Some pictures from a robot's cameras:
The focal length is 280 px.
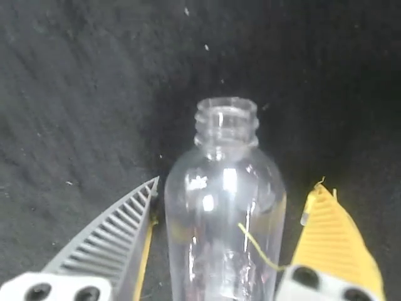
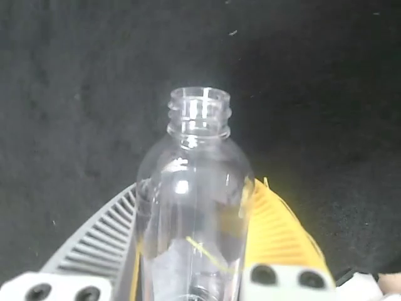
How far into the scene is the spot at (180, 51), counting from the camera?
about 0.140 m
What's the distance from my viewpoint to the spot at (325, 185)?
about 0.155 m
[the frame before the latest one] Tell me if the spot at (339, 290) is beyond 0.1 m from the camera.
no
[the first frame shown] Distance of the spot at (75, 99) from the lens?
about 0.119 m
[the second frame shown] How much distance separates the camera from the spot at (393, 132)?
about 0.141 m
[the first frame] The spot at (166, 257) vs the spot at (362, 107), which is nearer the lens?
the spot at (362, 107)
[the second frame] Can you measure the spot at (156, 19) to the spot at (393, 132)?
about 0.128 m
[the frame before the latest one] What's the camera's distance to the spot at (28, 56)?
about 0.115 m
